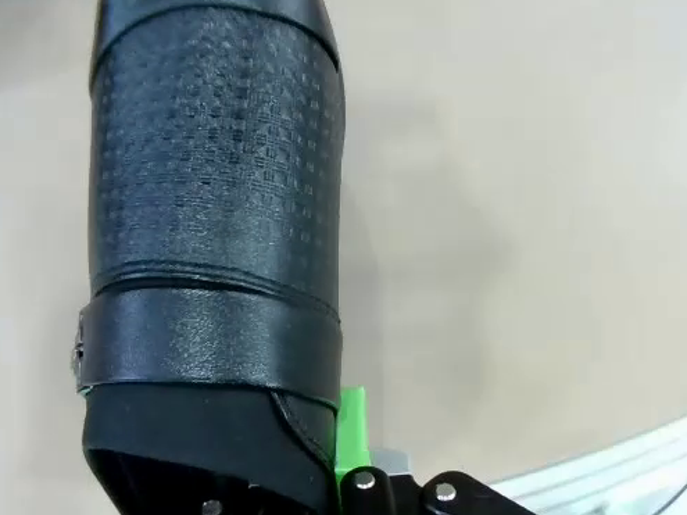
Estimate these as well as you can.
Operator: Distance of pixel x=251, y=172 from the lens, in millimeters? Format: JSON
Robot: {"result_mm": 110}
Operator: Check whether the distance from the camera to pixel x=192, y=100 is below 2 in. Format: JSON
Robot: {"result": false}
